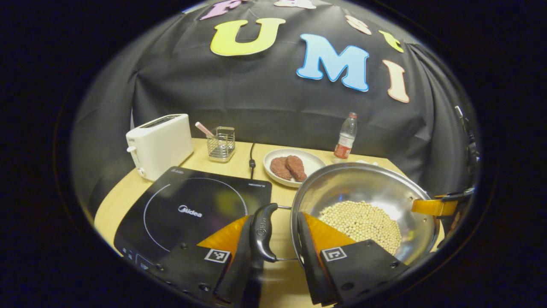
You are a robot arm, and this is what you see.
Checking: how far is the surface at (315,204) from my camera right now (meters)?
0.214 m
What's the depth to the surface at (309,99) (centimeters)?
53.6 cm
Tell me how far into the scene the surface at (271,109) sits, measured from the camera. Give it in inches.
22.3 in
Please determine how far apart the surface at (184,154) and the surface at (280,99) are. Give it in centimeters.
46.8 cm
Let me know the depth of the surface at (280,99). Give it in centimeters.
54.3 cm
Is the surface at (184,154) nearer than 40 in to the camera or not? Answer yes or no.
yes
